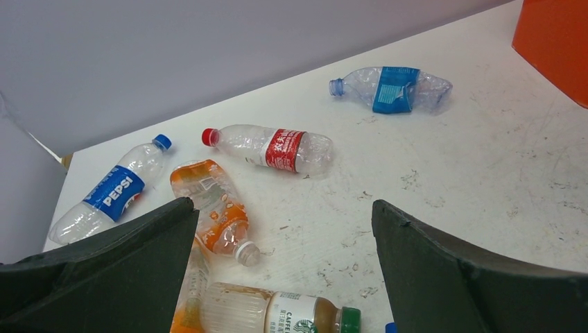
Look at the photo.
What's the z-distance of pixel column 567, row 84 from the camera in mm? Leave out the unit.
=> 460
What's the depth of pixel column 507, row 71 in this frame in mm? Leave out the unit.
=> 528
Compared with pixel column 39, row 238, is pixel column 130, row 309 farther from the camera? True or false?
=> False.
